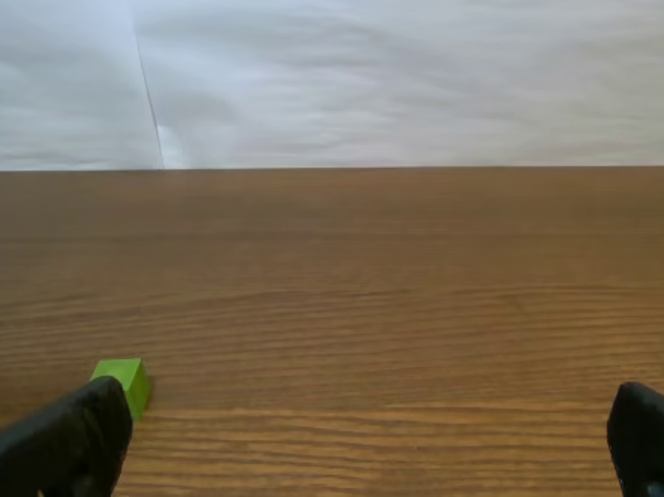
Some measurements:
the point at (x=348, y=427)/the white wall seen at (x=459, y=72) farther from lens: the white wall seen at (x=459, y=72)
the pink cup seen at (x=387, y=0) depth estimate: can't see any pink cup
